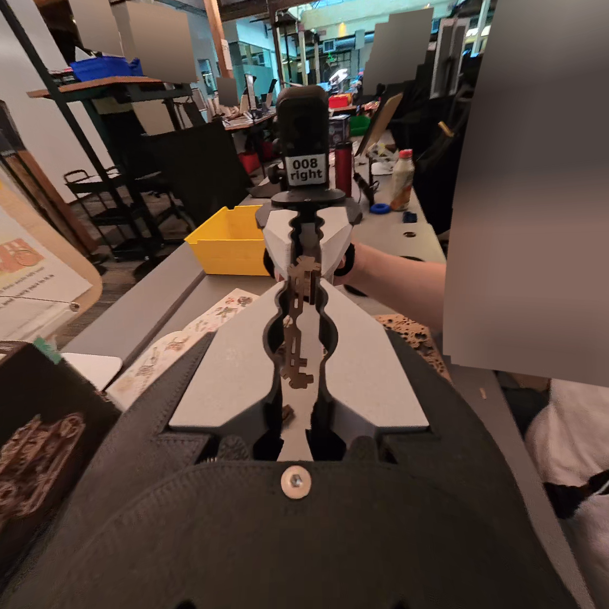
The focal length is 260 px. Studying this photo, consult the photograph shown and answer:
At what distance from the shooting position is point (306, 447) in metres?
0.314

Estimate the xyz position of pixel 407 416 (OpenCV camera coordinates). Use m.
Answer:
(0.027, 0.029, 0.066)

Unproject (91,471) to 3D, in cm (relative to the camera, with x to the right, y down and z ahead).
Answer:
(-4.6, 3.7, 5.6)

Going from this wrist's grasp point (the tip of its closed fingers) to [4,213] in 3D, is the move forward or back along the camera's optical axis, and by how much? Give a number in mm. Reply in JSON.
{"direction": "forward", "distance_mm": 173}

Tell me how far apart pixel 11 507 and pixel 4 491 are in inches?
0.77

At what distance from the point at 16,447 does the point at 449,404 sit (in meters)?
0.385

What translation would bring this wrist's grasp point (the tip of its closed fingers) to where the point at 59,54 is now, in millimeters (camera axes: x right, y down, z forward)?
(-3715, -3788, 3727)

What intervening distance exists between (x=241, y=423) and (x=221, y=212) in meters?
0.751

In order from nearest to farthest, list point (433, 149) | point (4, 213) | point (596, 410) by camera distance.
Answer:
point (596, 410), point (4, 213), point (433, 149)

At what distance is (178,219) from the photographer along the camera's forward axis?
3139mm

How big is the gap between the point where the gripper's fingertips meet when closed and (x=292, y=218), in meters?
0.079

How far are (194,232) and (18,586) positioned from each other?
1.908 feet

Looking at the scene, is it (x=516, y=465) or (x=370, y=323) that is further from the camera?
(x=516, y=465)

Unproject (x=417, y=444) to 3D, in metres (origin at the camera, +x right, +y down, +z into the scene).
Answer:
(0.027, 0.033, 0.060)

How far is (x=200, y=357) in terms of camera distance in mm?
84

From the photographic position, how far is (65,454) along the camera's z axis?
0.295m

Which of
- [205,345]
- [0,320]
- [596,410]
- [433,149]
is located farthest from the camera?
[433,149]

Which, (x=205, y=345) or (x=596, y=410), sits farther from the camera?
(x=596, y=410)

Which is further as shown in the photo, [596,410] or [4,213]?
[4,213]

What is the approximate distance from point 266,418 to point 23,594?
0.049 meters

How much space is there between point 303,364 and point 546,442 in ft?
1.266

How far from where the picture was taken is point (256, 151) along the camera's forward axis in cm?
471.0

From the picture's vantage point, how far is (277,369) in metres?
0.080

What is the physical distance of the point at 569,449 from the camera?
289mm

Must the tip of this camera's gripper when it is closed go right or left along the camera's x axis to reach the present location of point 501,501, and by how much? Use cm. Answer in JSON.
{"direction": "right", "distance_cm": 3.9}

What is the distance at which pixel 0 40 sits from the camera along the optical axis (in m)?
3.241

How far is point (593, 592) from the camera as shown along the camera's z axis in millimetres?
257
